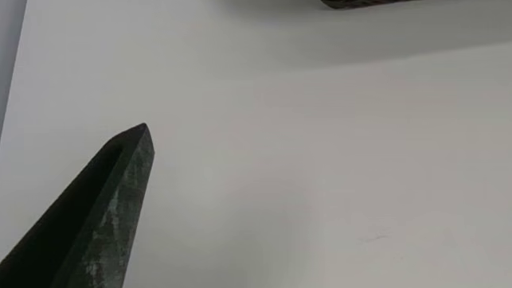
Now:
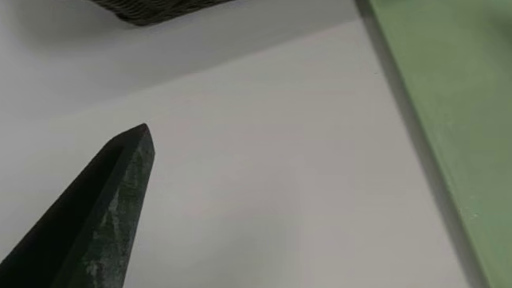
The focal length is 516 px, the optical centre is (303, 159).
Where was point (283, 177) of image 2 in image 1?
[458, 174]
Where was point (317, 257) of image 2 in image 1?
[482, 257]
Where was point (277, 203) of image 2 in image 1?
[448, 197]
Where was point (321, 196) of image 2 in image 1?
[494, 200]
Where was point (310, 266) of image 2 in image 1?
[475, 264]
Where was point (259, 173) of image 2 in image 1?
[434, 166]
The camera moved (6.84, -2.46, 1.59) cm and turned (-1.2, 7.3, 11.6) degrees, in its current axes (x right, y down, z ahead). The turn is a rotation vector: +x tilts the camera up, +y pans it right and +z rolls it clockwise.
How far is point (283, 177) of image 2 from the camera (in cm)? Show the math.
In image 1: (458, 174)
Lens distortion: small
With the camera's turn undone = (458, 174) rotated by (1.2, -7.3, -11.6) degrees = (388, 139)
Shift in x = 388 - 283 = 105 px
Pixels from centre = 388 - 303 = 85 px
Depth = (focal length × move right - pixels from centre × move ahead) / shift = (516 × 6.84 - 85 × 1.59) / 105 = (3529.44 - 135.15) / 105 = 3394.29 / 105 = 32.3 cm
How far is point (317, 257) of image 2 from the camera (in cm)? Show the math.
In image 1: (482, 257)
Lens distortion: small
With the camera's turn undone = (482, 257) rotated by (1.2, -7.3, -11.6) degrees = (425, 213)
Shift in x = 425 - 317 = 108 px
Pixels from centre = 425 - 303 = 122 px
Depth = (focal length × move right - pixels from centre × move ahead) / shift = (516 × 6.84 - 122 × 1.59) / 108 = (3529.44 - 193.98) / 108 = 3335.46 / 108 = 30.9 cm
